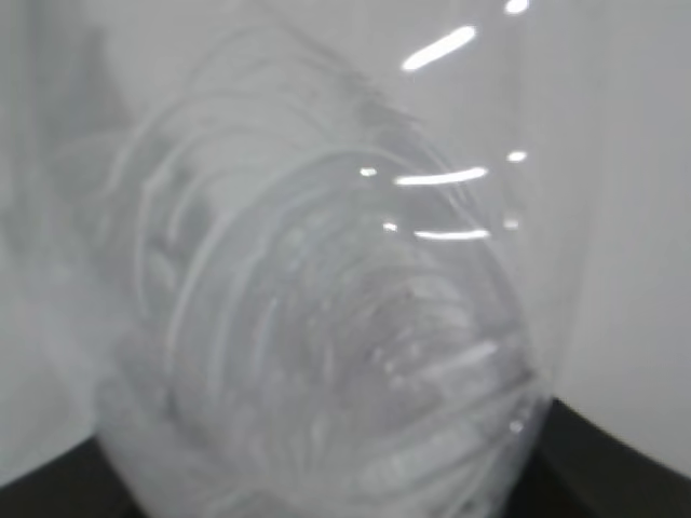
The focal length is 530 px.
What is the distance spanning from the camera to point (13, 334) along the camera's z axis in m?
0.25

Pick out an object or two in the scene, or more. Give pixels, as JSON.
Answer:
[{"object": "clear water bottle", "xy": [346, 344]}]
